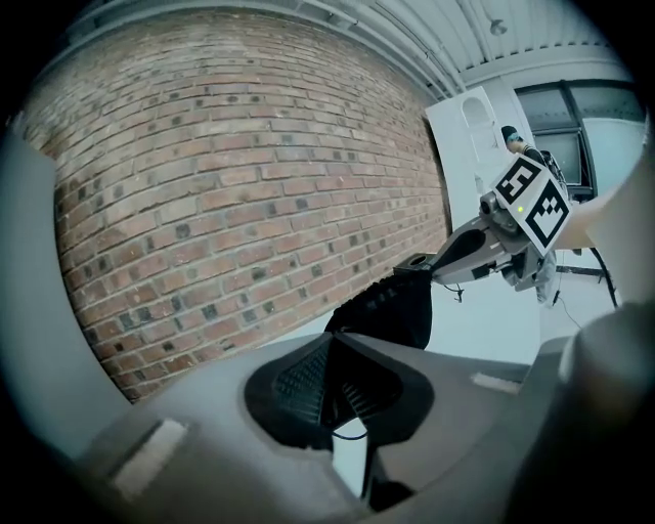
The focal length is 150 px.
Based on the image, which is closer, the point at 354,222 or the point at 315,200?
the point at 315,200

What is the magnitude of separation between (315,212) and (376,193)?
338mm

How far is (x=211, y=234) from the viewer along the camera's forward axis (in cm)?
35.7

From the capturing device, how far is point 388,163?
71.6 cm

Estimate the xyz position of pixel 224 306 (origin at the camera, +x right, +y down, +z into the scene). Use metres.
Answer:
(-0.302, 0.136, 0.386)

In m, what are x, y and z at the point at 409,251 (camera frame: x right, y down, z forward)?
(0.479, -0.048, 0.862)

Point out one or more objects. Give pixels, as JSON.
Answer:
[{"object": "bag", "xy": [394, 308]}, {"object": "thin black drawstring", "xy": [350, 438]}]

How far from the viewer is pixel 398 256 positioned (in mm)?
800

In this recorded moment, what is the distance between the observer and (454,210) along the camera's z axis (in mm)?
1068

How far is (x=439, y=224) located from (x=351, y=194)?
975 mm

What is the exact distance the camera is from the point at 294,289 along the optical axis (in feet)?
1.637

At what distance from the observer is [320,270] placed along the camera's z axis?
549 millimetres

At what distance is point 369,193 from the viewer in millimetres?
654

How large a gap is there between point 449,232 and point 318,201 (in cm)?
143.1

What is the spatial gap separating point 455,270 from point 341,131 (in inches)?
27.02

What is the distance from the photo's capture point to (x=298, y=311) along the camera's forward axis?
1.680ft

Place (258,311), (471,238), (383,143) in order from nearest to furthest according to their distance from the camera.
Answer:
(471,238), (258,311), (383,143)

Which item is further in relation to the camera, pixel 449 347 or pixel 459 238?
pixel 449 347
